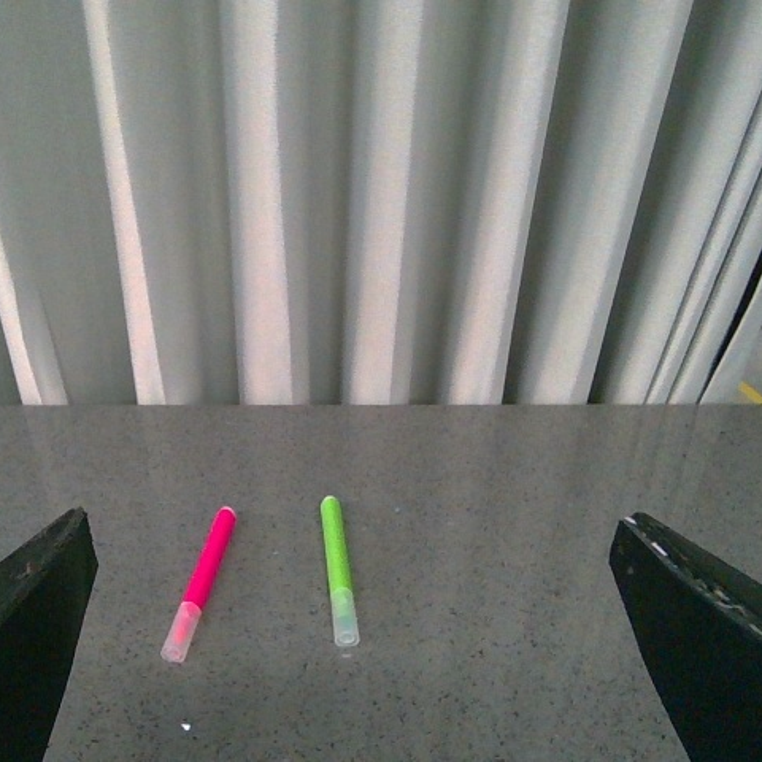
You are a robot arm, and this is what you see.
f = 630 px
Going to the green marker @ column 337, row 565 after the pink pen @ column 202, row 583, would the gripper head left or right?
right
With zero at the image's left edge, would a horizontal ruler reading at the pink pen @ column 202, row 583 exceed one at the green marker @ column 337, row 565?
no
